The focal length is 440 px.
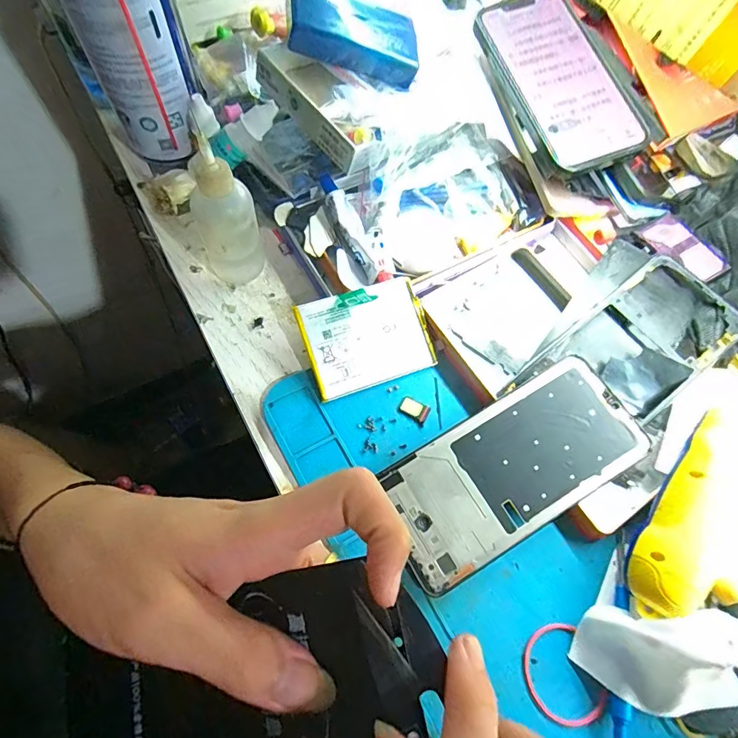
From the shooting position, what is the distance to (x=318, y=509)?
6.41 inches

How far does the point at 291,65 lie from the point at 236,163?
0.075 meters

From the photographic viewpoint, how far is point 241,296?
30.3 centimetres

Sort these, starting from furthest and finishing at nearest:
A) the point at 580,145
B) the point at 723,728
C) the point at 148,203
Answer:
the point at 148,203, the point at 580,145, the point at 723,728

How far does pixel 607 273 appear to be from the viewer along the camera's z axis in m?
0.299

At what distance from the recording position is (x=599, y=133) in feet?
0.977

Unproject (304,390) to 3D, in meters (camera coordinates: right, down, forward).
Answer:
(-0.040, 0.014, 0.274)

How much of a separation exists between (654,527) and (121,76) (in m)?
0.416

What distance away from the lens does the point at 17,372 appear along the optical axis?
31.07 inches

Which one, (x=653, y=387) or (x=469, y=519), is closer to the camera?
(x=469, y=519)

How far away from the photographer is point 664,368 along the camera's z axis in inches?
10.77

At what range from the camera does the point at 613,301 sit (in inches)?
11.26

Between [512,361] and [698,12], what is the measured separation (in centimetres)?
18.8

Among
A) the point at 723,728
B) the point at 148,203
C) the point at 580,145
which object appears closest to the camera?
the point at 723,728

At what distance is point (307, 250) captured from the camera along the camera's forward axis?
11.91 inches

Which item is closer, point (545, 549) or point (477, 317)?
point (545, 549)

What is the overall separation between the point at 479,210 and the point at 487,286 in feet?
0.184

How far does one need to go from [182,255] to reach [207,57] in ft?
0.539

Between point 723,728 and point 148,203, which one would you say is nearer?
point 723,728

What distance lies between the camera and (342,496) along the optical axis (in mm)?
163

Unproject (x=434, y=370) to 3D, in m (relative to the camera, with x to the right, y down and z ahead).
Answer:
(0.043, 0.001, 0.288)

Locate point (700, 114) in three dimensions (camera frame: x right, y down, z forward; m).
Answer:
(0.251, -0.193, 0.334)

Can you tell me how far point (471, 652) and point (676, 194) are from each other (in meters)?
0.370
